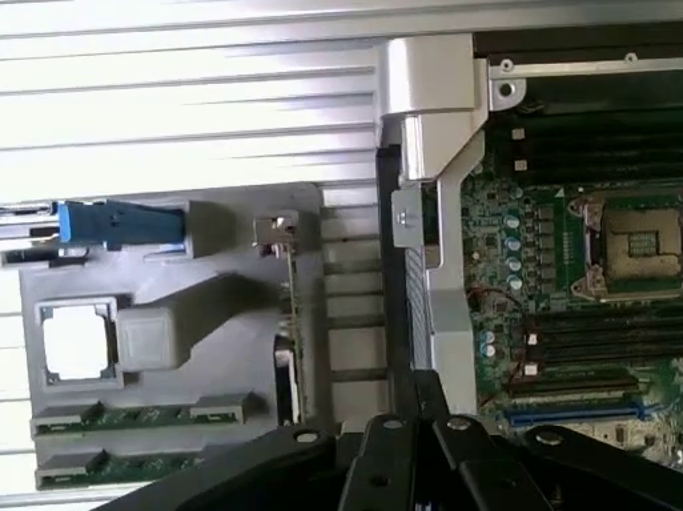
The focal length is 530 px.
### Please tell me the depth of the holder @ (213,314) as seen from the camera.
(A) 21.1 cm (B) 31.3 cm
B

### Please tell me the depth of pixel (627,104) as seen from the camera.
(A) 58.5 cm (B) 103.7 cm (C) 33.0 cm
C

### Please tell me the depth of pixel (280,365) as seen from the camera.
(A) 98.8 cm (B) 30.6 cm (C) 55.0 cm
B

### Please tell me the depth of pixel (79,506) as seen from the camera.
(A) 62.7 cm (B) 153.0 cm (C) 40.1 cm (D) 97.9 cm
C

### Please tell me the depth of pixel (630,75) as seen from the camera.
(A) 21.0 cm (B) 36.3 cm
A

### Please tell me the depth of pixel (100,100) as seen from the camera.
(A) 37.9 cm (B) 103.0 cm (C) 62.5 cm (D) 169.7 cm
A

